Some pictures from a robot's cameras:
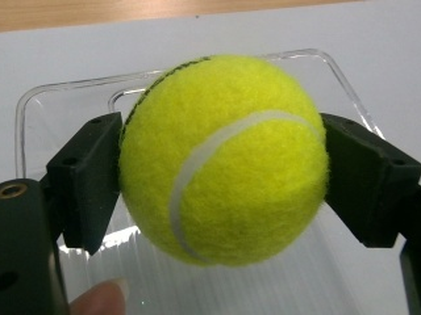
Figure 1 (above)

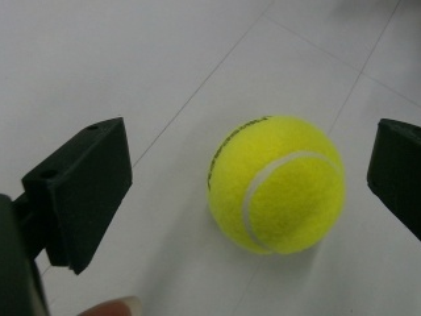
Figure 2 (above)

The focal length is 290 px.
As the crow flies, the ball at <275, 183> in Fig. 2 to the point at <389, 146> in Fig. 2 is 4.3cm.
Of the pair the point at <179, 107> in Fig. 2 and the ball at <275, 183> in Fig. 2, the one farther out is the point at <179, 107> in Fig. 2.
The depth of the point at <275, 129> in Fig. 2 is 12.2cm.
